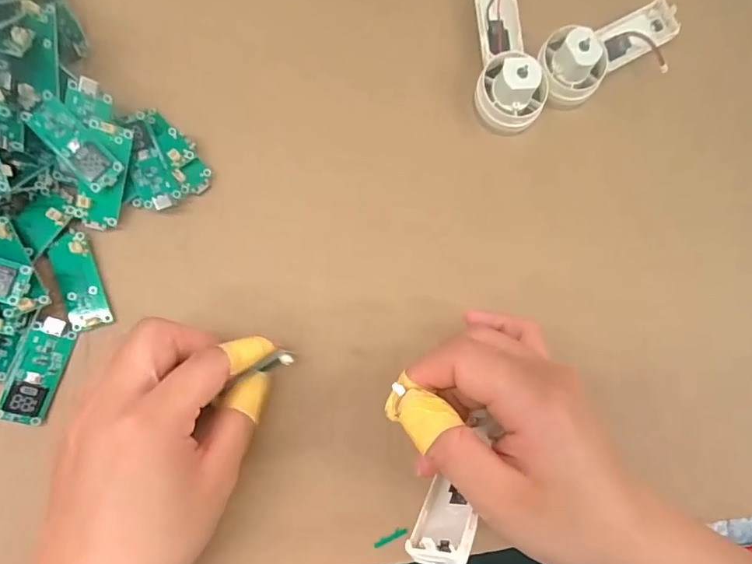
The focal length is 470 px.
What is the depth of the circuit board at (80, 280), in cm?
23.6
